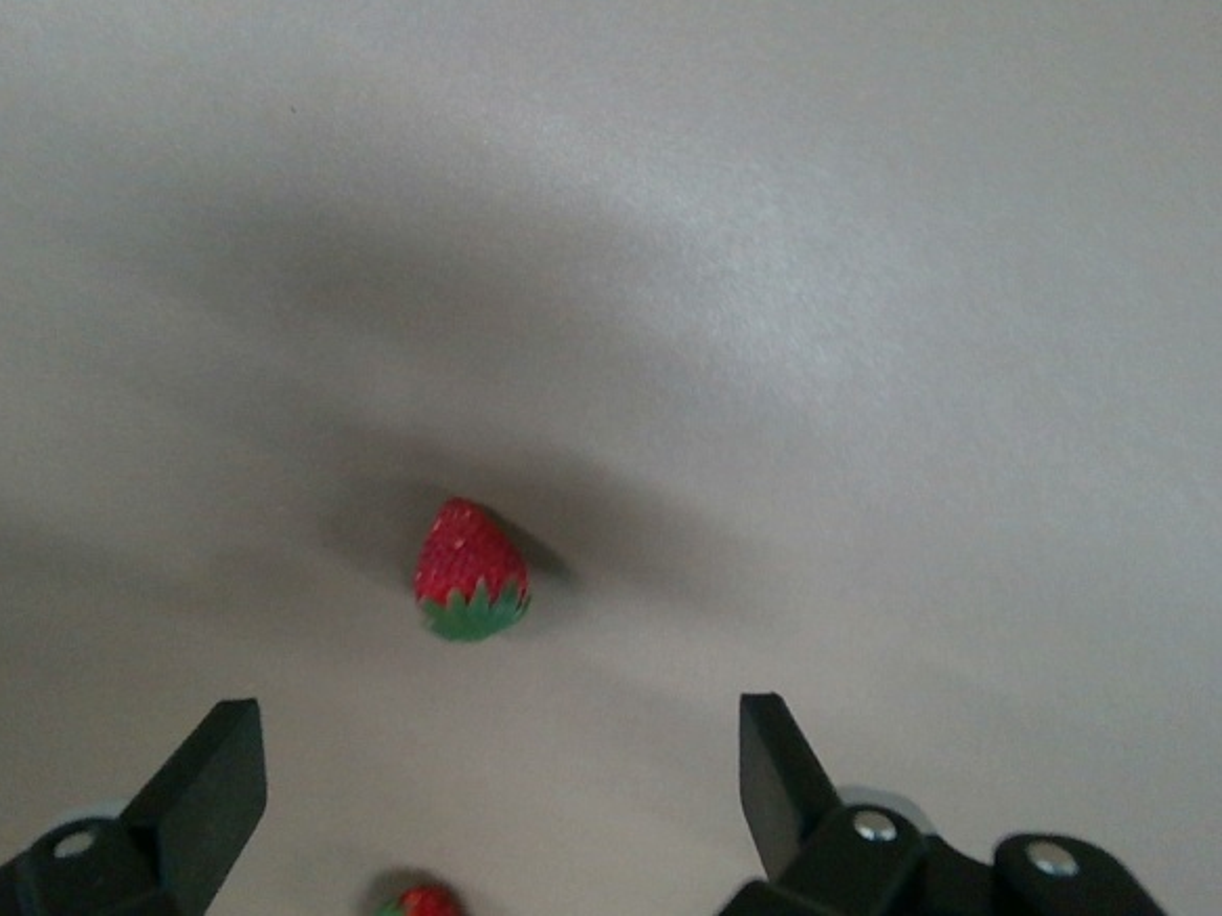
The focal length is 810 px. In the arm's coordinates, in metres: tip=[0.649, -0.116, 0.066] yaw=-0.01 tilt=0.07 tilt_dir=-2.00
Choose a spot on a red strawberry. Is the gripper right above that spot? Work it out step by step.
Red strawberry: pixel (470, 571)
Where the gripper would land: (517, 621)
Offset right in the picture ≈ -0.011 m
Offset up in the picture ≈ 0.014 m
Picture right, in the arm's axes = (cos(yaw), sin(yaw)) = (cos(-0.01), sin(-0.01)) = (1.000, -0.010)
Picture up, in the arm's axes = (-sin(yaw), cos(yaw)) = (0.010, 1.000)
Move = offset right × picture right + offset up × picture up = -0.011 × (1.000, -0.010) + 0.014 × (0.010, 1.000) = (-0.011, 0.014) m
Target = tip + move = (0.649, -0.116) + (-0.011, 0.014) = (0.638, -0.102) m
Length of the move = √((-0.011)² + 0.014²) = 0.018 m
Lined up (within 0.02 m)? 0.018 < 0.02, so yes
